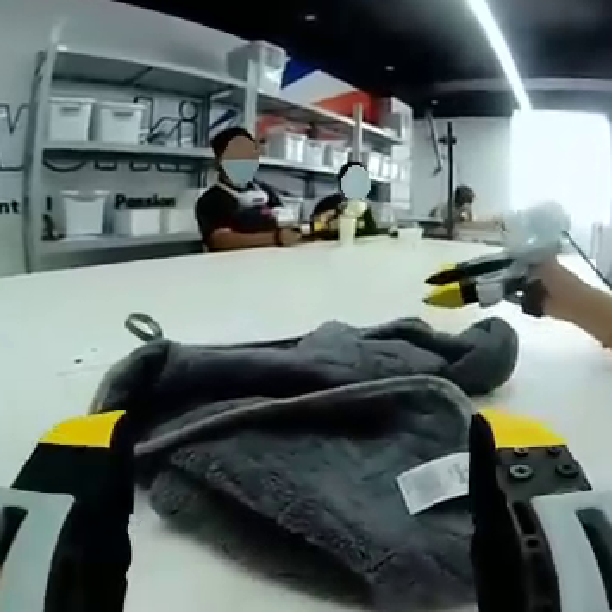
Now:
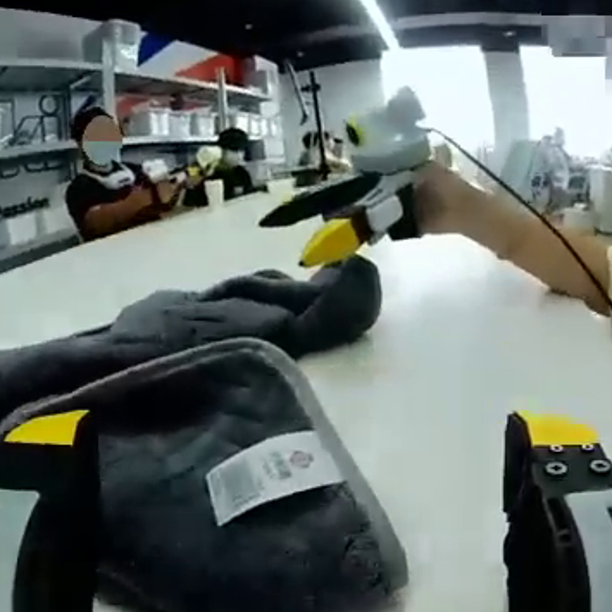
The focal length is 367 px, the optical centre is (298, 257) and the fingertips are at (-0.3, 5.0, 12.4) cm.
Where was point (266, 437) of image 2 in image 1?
[443, 453]
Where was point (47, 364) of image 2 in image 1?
[246, 368]
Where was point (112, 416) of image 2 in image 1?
[314, 421]
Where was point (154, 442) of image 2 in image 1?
[349, 447]
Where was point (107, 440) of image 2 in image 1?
[317, 440]
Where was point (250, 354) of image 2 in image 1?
[435, 389]
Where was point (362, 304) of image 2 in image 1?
[502, 363]
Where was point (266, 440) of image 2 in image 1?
[448, 455]
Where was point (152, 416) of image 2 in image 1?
[346, 426]
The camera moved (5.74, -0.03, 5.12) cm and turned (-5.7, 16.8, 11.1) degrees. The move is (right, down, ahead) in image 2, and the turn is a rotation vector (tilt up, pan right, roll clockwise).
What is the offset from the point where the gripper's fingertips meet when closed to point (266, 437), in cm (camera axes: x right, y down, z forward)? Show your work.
Match in image 1: (443, 453)
Lens distortion: too large to triangulate
Estimated depth ~ 14.4 cm
Right of the camera ~ -1.4 cm
Down from the camera ~ 7.7 cm
From the fingertips = (right, down, depth) - fingertips = (-1.4, 7.7, 14.4) - (-0.3, 5.0, 12.4) = (-1.1, 2.7, 2.0) cm
If I closed now, would that point be between the fingertips? no
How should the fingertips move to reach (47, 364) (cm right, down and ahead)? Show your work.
Match in image 1: (246, 368)
Lens distortion: too large to triangulate
Estimated depth ~ 16.4 cm
Right of the camera ~ -14.2 cm
Down from the camera ~ 6.0 cm
From the fingertips = (right, down, depth) - fingertips = (-14.2, 6.0, 16.4) - (-0.3, 5.0, 12.4) = (-13.9, 1.0, 4.0) cm
If I closed now, would that point be between the fingertips? no
